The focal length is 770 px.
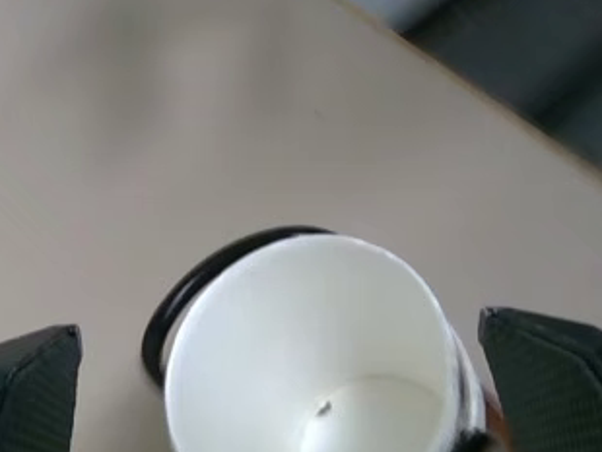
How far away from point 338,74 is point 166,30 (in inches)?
3.88

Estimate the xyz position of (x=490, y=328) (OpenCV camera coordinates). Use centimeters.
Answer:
(2.5, 1.4, 10.8)

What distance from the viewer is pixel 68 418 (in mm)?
95

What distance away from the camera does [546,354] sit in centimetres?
8.8

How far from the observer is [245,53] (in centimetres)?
38.1

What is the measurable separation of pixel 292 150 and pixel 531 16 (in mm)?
734

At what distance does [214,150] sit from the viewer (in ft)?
1.186

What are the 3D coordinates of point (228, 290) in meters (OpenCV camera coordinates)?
(-0.021, 0.018, 0.216)

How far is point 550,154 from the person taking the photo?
32.3cm

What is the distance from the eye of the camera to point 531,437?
95 millimetres

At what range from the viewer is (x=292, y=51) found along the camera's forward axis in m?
0.375

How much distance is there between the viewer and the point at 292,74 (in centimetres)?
37.0

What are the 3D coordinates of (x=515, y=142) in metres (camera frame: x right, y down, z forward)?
(0.086, -0.034, 0.330)

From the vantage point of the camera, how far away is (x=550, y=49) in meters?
0.977
